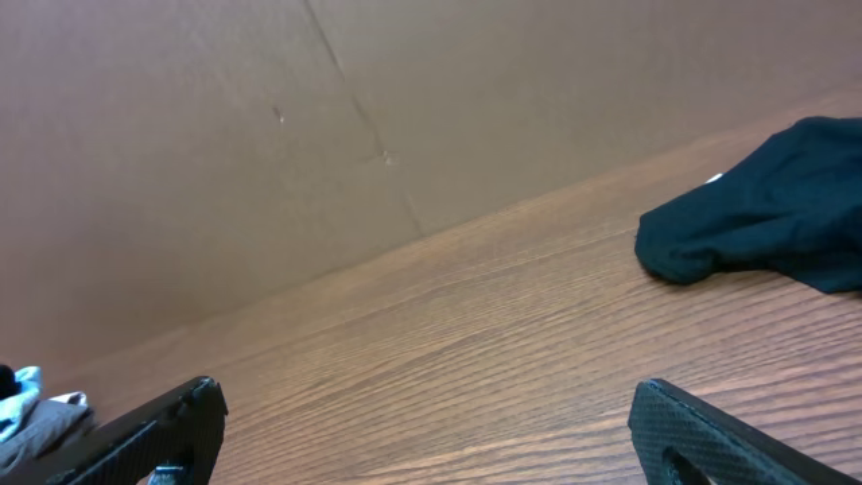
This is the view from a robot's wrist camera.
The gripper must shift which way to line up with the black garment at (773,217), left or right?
Should be right.

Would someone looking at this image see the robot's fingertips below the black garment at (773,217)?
Yes.

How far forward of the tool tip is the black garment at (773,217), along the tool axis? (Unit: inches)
Something like 9.9 inches.

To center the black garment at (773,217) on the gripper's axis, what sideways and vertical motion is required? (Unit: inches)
The gripper should go 10.8 inches to the right and 2.2 inches down.

